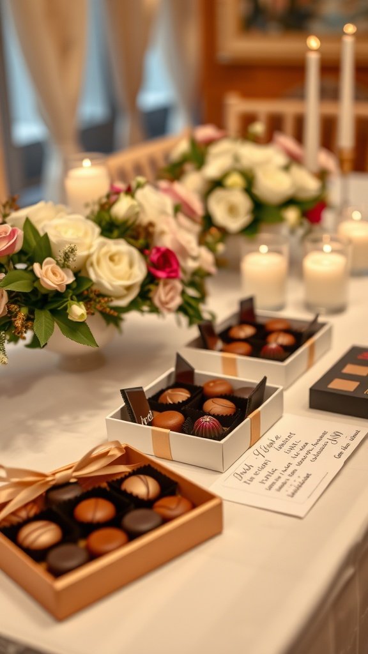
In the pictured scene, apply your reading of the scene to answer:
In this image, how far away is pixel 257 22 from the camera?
3707 millimetres

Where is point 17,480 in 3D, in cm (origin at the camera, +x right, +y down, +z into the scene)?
(-18, 17, 86)

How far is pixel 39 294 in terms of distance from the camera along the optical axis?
3.67ft

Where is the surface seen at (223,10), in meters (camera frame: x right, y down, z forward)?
(0.19, -1.53, 3.74)

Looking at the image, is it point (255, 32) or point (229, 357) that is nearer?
point (229, 357)

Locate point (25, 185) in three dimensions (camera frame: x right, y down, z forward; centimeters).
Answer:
(-94, -84, 457)

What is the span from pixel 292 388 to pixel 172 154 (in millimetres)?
847

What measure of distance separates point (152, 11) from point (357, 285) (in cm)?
352

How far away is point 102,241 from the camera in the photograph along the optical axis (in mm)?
1171

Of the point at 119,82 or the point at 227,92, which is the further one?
the point at 119,82

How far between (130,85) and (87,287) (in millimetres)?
3857

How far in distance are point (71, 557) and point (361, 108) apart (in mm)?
2266

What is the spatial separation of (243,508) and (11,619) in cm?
29

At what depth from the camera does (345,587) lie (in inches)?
33.3

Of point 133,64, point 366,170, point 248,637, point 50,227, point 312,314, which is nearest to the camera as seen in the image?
point 248,637

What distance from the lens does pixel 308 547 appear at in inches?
32.7

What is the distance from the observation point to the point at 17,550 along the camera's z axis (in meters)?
0.77

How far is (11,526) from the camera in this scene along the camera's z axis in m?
0.82

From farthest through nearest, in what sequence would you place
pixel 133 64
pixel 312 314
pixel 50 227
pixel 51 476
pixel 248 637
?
pixel 133 64 → pixel 312 314 → pixel 50 227 → pixel 51 476 → pixel 248 637

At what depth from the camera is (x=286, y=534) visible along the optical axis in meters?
0.85

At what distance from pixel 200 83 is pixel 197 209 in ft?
14.0

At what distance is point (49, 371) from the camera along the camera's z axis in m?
1.32

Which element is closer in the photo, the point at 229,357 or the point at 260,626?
the point at 260,626
